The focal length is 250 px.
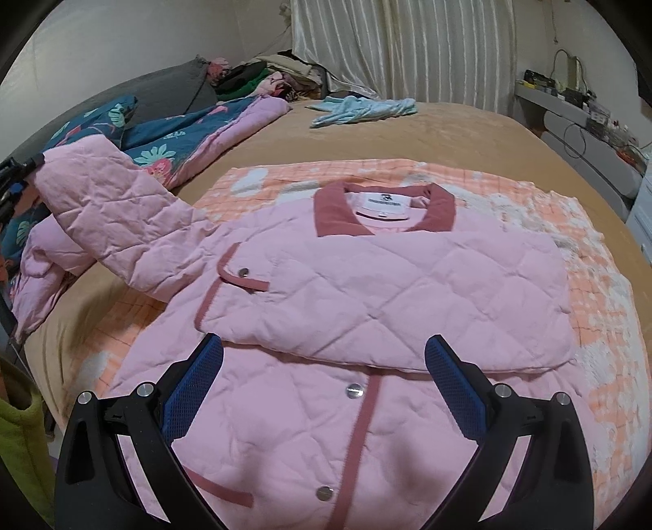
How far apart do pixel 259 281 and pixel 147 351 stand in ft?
0.57

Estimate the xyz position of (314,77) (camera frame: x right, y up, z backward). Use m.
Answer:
(-0.085, 1.672, -1.734)

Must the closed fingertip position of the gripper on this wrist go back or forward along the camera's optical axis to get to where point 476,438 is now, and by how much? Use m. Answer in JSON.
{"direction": "back", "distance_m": 0.076}

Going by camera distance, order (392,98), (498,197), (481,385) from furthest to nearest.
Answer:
1. (392,98)
2. (498,197)
3. (481,385)

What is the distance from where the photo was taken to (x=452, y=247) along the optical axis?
0.27 metres

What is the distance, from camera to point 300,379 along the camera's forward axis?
0.716ft

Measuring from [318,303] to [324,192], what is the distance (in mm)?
245

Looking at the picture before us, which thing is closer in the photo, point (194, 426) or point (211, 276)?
point (194, 426)

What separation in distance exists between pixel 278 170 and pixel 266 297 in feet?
1.49

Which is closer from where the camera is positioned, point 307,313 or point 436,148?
point 307,313

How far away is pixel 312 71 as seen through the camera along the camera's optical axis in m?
1.74

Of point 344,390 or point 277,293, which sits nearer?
point 344,390

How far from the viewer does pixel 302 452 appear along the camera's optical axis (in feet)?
0.54

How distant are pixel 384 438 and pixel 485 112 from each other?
5.232 feet

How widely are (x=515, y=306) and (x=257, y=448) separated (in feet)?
0.93

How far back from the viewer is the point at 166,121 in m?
0.80

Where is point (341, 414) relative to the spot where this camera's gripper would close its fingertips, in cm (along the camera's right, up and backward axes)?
(1.4, -9.0, -6.0)

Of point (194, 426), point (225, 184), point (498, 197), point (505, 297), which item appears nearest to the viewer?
point (194, 426)

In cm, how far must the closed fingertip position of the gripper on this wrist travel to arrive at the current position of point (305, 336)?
10.0

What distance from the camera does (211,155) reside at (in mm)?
764

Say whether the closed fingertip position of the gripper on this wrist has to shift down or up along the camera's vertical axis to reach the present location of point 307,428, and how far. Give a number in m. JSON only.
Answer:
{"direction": "down", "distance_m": 0.100}

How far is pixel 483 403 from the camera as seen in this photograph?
58mm

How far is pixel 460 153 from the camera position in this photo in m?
0.58

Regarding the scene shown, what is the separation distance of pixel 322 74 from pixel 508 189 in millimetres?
2342

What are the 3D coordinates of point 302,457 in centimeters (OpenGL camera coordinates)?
(-1.7, -15.5, -16.1)

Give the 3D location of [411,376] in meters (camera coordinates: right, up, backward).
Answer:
(0.081, -0.100, -0.205)

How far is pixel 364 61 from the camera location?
1810 millimetres
